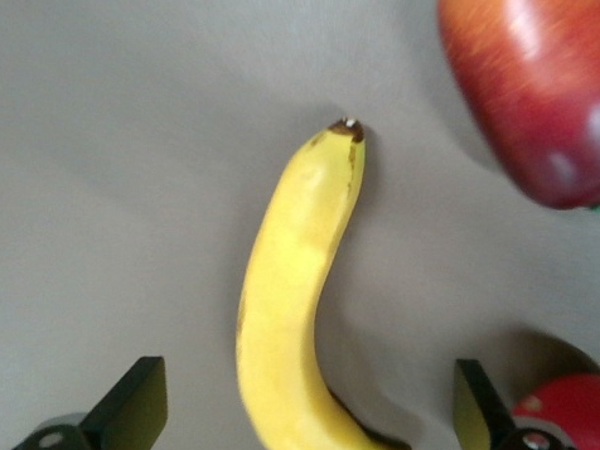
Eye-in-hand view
- In this image, should the gripper shift left or right to narrow the gap between itself and the mango at column 547, row 44?
= right
- Which horizontal direction in the frame should the gripper slide to line up with the pinkish fruit at column 589, row 416?
= right
- Does a 1.6 cm forward stroke of the gripper carry the fingertips past the pinkish fruit at column 589, row 416? Reply YES or NO.
= NO.
